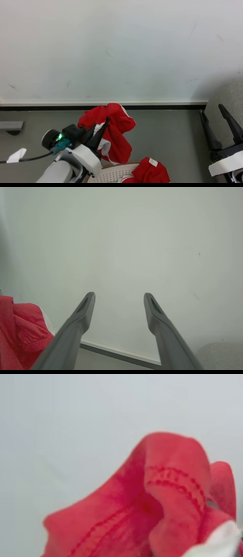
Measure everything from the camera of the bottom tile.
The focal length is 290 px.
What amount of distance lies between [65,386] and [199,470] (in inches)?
16.94

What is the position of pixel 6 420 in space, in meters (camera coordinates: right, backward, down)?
(-0.164, -0.477, -0.064)

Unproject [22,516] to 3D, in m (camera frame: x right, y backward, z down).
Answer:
(-0.165, -0.540, 0.089)

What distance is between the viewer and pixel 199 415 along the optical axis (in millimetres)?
572

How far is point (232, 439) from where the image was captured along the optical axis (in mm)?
618

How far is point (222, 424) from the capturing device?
1.954 ft

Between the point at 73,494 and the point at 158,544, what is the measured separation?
48.8 centimetres

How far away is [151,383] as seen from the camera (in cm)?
52.0

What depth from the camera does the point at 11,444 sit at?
492 millimetres

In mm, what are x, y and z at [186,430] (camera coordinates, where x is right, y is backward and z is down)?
(128, -575, -70)

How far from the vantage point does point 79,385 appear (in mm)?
489

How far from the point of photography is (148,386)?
1.710ft

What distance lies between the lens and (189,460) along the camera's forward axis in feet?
0.275

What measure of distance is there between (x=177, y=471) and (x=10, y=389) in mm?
433

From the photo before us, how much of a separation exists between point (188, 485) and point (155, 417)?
1.572 feet

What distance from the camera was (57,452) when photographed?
0.517 metres
